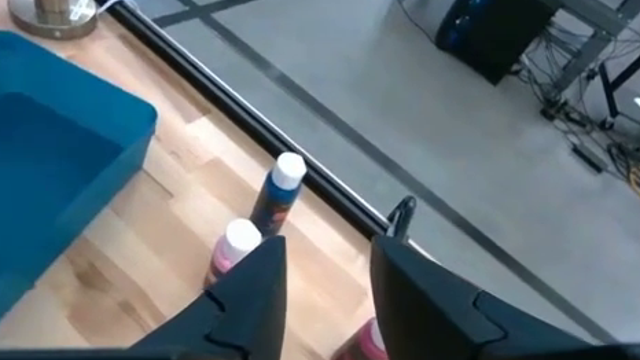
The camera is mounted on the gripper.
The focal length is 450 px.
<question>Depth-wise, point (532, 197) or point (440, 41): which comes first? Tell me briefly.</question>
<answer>In the comparison between point (532, 197) and point (440, 41), the closer to the camera is point (532, 197).</answer>
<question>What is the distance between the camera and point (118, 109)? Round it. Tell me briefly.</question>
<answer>The camera sees point (118, 109) at a depth of 43 cm.</answer>
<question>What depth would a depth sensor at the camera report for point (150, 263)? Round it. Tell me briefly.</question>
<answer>Looking through the camera, point (150, 263) is about 39 cm away.</answer>
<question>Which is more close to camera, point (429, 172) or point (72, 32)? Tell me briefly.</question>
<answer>Checking point (429, 172) against point (72, 32), the one with less depth is point (72, 32).</answer>
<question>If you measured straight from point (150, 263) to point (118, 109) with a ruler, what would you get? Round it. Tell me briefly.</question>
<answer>Going straight from point (150, 263) to point (118, 109) covers 16 cm.</answer>
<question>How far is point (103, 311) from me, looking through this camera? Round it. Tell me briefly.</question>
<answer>The depth of point (103, 311) is 36 cm.</answer>
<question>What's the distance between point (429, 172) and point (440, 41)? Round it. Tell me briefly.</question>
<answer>The segment joining point (429, 172) and point (440, 41) has a length of 107 cm.</answer>
